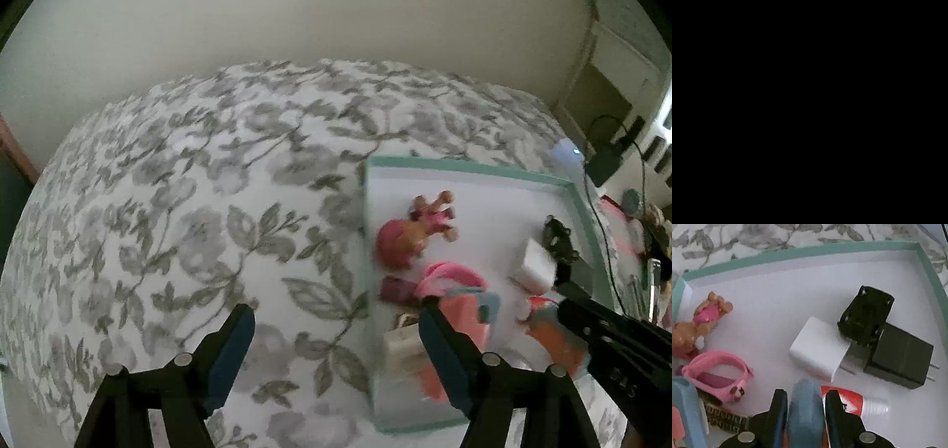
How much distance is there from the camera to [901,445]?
162 millimetres

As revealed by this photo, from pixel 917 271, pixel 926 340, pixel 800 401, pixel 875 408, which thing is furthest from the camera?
pixel 917 271

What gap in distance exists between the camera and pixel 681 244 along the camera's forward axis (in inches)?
11.86

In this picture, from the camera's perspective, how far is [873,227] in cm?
27.0

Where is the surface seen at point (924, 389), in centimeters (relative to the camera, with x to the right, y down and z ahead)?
(10.6, 4.9, 17.9)

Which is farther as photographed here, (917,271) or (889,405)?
(917,271)

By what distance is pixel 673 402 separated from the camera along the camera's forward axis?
0.413 ft

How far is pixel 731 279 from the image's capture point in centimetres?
25.0

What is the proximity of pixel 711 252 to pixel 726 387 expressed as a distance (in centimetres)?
21.1

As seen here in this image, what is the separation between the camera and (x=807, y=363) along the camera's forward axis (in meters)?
0.18

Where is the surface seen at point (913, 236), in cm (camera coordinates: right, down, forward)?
(14.5, -13.9, 25.9)

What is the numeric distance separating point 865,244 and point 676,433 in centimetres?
25.2

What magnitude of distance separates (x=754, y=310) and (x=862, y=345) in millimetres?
124

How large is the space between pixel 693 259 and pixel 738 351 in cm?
17.8

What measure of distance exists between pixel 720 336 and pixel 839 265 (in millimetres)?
154

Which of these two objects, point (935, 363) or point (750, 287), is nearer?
point (935, 363)

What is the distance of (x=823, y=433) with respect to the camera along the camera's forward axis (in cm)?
9.8

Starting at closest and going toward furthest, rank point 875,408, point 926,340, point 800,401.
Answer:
point 800,401
point 875,408
point 926,340

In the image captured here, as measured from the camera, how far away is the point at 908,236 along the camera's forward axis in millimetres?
259

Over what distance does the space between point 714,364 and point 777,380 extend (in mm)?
65

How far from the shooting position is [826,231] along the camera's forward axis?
0.27 metres

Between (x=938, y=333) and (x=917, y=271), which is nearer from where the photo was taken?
(x=938, y=333)

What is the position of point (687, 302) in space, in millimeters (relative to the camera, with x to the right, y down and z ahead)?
(-155, -44, 245)
